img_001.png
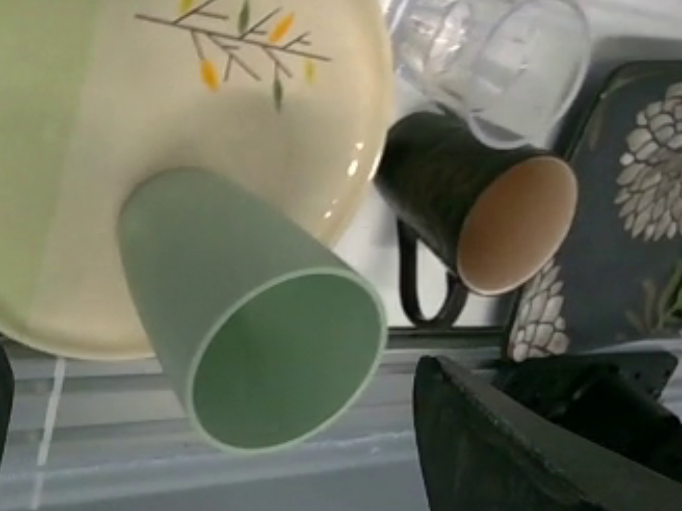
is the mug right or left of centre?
right
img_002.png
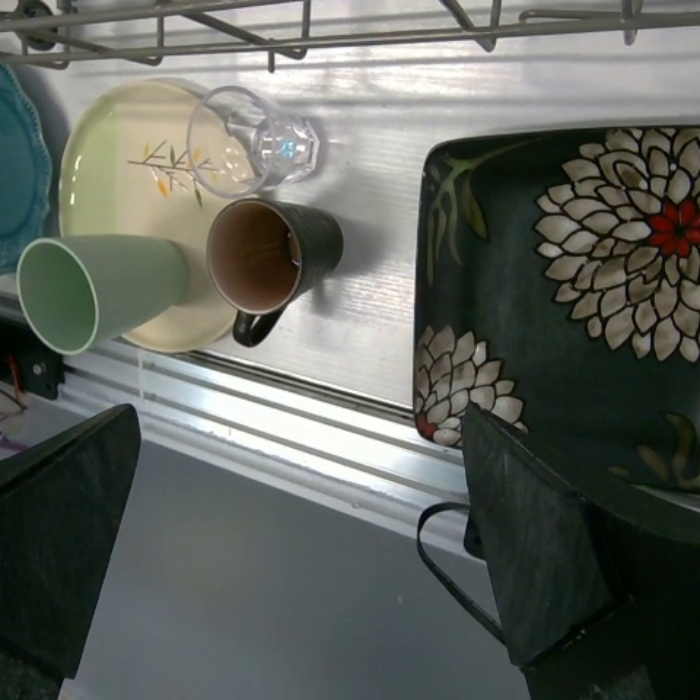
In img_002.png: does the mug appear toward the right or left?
left
